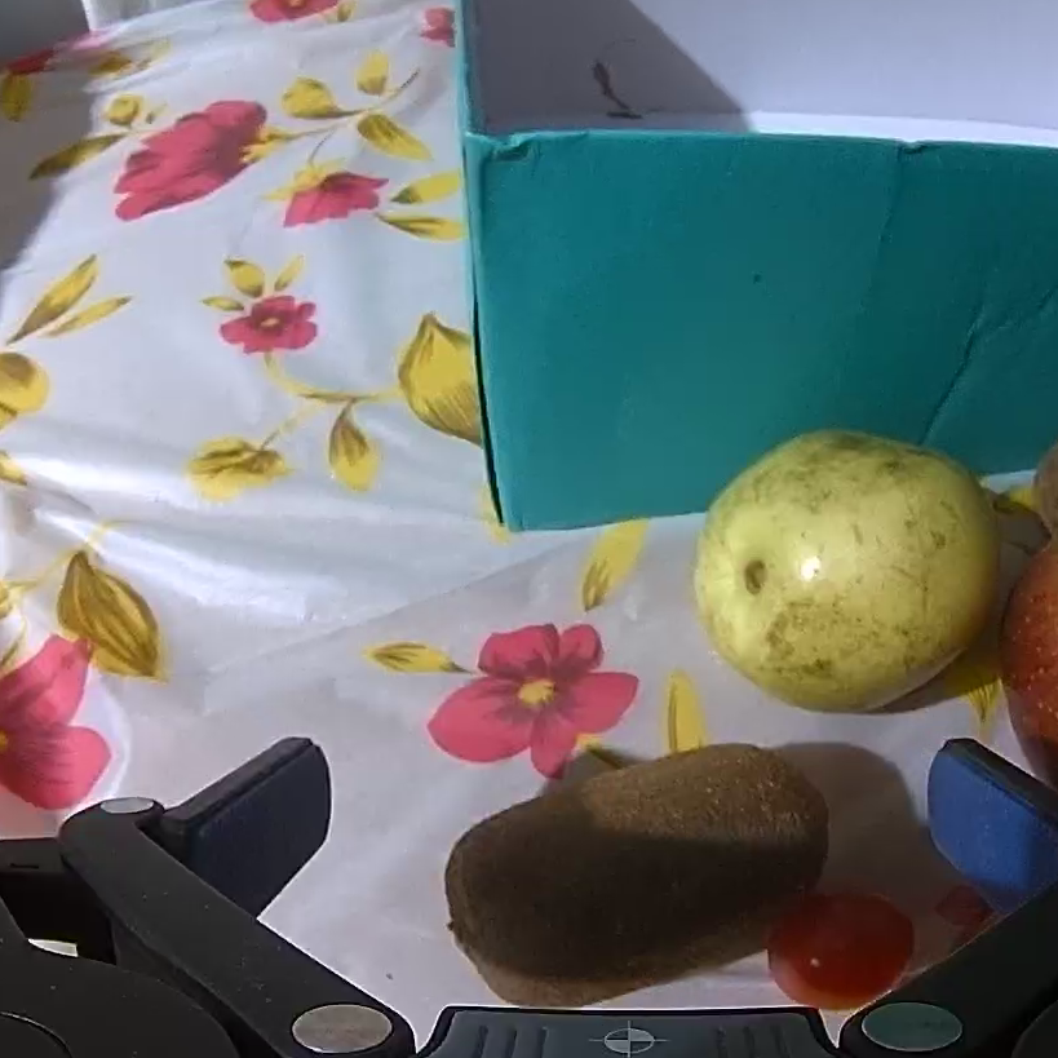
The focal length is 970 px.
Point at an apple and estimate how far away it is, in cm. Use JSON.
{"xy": [849, 550], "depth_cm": 17.3}
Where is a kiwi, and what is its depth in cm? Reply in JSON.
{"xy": [655, 871], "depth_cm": 15.0}
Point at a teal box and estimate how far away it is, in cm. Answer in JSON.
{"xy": [963, 171], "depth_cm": 16.7}
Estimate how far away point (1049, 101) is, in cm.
37.8
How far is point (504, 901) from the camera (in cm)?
14.9
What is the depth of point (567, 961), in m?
0.146
